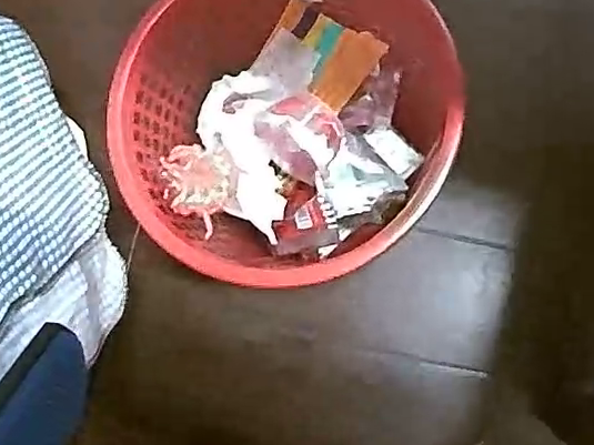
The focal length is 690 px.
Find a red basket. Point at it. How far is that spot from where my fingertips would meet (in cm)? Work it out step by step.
Where the fingertips would meet: at (356, 331), depth ≈ 12.9 cm
Red basket: at (214, 19), depth ≈ 44.8 cm
Ahead = object depth − fingertip depth = 44.8 − 12.9 = 31.9 cm
Right of the fingertips ≈ -9.2 cm
Down from the fingertips ≈ -11.9 cm
Straight-line distance = √(ahead² + right² + down²) = √(31.9² + (-9.2)² + (-11.9)²) = 35.3 cm
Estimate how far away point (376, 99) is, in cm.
45.7
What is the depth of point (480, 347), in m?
0.52
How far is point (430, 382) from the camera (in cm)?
51.7
